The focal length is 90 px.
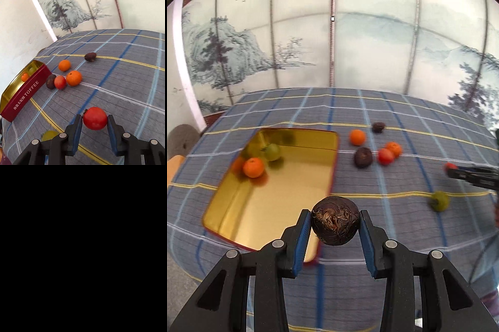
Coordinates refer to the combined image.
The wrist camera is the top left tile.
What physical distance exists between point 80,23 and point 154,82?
1.366 metres

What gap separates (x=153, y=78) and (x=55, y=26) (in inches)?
72.69

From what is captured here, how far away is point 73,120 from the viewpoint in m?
0.157

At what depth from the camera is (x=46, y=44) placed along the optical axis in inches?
68.52

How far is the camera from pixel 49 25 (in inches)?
61.89

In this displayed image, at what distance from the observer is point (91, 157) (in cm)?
10.1

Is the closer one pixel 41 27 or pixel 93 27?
pixel 93 27

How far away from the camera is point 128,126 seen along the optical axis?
0.376 feet

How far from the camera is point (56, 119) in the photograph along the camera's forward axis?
0.173 m

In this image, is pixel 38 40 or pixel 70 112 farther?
pixel 38 40

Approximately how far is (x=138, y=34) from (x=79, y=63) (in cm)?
29.8

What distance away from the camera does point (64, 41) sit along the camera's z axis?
2.006 feet

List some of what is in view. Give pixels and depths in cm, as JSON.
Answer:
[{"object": "red fruit", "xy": [95, 118], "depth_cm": 10.4}, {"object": "plaid cloth", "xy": [148, 74], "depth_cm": 16.3}]

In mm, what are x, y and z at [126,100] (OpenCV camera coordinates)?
(74, 30, 146)

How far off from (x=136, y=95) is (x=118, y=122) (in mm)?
59

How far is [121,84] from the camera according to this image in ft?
0.574

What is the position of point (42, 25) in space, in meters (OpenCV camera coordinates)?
(-0.841, -1.160, 1.536)

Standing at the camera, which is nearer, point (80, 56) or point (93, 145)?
point (93, 145)
